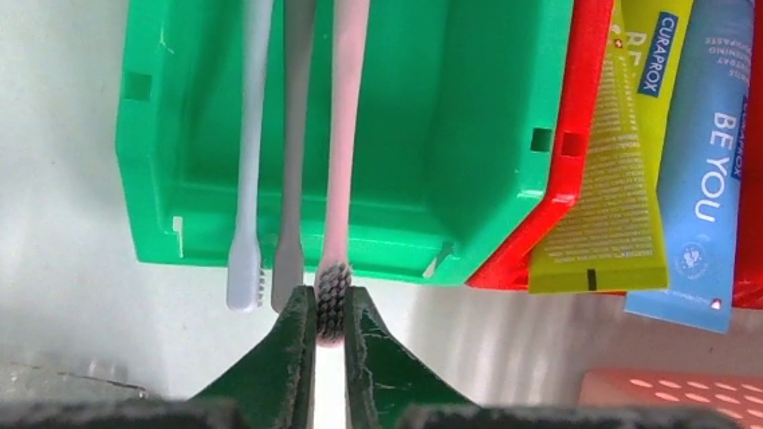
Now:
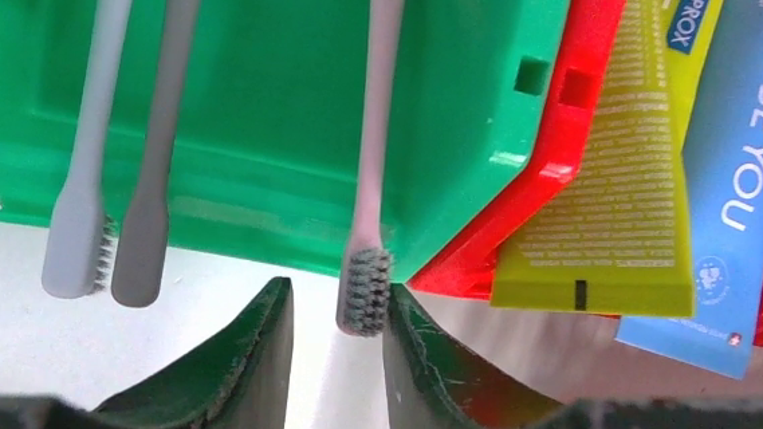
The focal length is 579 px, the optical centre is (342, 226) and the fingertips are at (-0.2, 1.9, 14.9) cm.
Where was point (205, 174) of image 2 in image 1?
[317, 218]
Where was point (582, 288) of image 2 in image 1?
[592, 275]
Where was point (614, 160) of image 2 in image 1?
[606, 183]
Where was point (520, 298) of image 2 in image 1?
[550, 286]
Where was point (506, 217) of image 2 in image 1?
[532, 232]
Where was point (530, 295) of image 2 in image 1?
[557, 283]
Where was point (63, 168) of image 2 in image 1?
[226, 223]
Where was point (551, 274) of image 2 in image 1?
[570, 267]
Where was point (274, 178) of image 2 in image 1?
[364, 216]
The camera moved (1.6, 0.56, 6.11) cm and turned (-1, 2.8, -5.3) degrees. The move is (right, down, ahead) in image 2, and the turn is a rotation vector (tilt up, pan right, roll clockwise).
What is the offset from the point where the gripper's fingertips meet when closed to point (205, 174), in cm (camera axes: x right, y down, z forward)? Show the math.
In image 1: (317, 218)
Lens distortion: small
Without the rotation = (317, 218) rotated by (1, -2.8, 5.3) degrees = (290, 204)
Disparity in x = 290 − 205 = 85 px
Pixels from centre = 290 − 342 = -52 px
Depth = (focal length × move right − pixels from centre × move ahead) / disparity = (579 × 1.6 − (-52) × 6.11) / 85 = (926.4 − (-317.72)) / 85 = 1244.12 / 85 = 14.6 cm
Right of the camera = (x − centre x) × depth / focal length = (205 − 342) × 14.6 / 579 = -3.5 cm
Down from the camera = (y − centre y) × depth / focal length = (174 − 226) × 14.6 / 579 = -1.3 cm
From the fingertips = (right, down, depth) − fingertips = (-3.5, -1.3, 14.6) − (-0.2, 1.9, 14.9) = (-3.3, -3.2, -0.3) cm
Between the fingers? no
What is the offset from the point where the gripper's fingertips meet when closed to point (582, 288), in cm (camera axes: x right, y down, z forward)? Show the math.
In image 1: (592, 275)
Lens distortion: small
Without the rotation = (592, 275) rotated by (1, -2.8, 5.3) degrees = (554, 285)
Disparity in x = 554 − 582 = -28 px
Pixels from centre = 554 − 342 = 212 px
Depth = (focal length × move right − pixels from centre × move ahead) / disparity = (579 × 1.6 − 212 × 6.11) / (-28) = (926.4 − 1295.32) / (-28) = -368.92 / (-28) = 13.2 cm
Right of the camera = (x − centre x) × depth / focal length = (582 − 342) × 13.2 / 579 = 5.5 cm
Down from the camera = (y − centre y) × depth / focal length = (288 − 226) × 13.2 / 579 = 1.4 cm
From the fingertips = (right, down, depth) − fingertips = (5.5, 1.4, 13.2) − (-0.2, 1.9, 14.9) = (5.7, -0.5, -1.7) cm
Between the fingers? no
